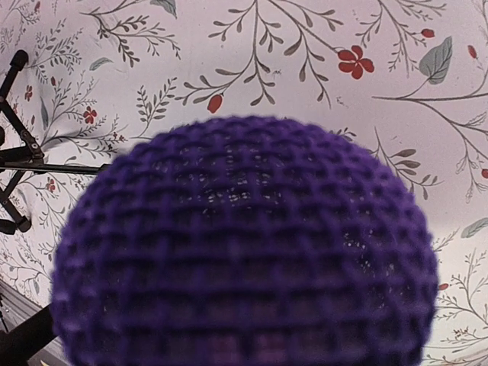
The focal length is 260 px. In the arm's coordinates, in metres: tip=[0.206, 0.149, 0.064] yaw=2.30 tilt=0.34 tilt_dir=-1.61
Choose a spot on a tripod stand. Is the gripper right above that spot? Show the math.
Tripod stand: at (26, 158)
Going straight down, the gripper lands at: (272, 249)
Gap right in the picture ≈ -0.197 m
Gap up in the picture ≈ 0.061 m
Picture right, in the arm's axes = (cos(yaw), sin(yaw)) = (cos(2.30), sin(2.30)) = (-0.666, 0.746)
Picture up, in the arm's axes = (-sin(yaw), cos(yaw)) = (-0.746, -0.666)
Move = gap right × picture right + gap up × picture up = -0.197 × (-0.666, 0.746) + 0.061 × (-0.746, -0.666) = (0.086, -0.188) m
Target = tip + move = (0.206, 0.149) + (0.086, -0.188) = (0.292, -0.039) m
Length of the move = √(0.086² + (-0.188)²) = 0.207 m
Lined up (within 0.02 m)? 0.207 ≥ 0.02, so no
